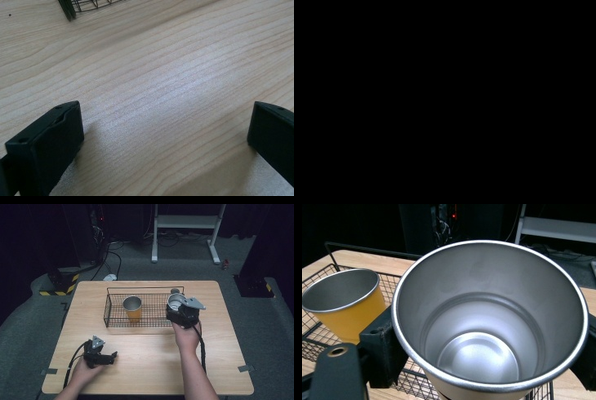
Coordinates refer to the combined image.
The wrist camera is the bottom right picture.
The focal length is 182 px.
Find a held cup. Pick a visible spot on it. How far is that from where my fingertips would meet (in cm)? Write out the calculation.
Where the fingertips would meet: at (481, 314), depth: about 11.2 cm
Held cup: at (349, 307), depth: about 18.9 cm
Forward = object depth - fingertip depth = 18.9 - 11.2 = 7.7 cm
Right of the fingertips: about -13.2 cm
Down from the fingertips: about -0.2 cm
Total distance = sqrt(forward^2 + right^2 + down^2) = sqrt(7.7^2 + (-13.2)^2 + (-0.2)^2) = 15.3 cm
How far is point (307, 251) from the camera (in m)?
0.86
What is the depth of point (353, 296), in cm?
25.9
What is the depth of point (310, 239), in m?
0.87
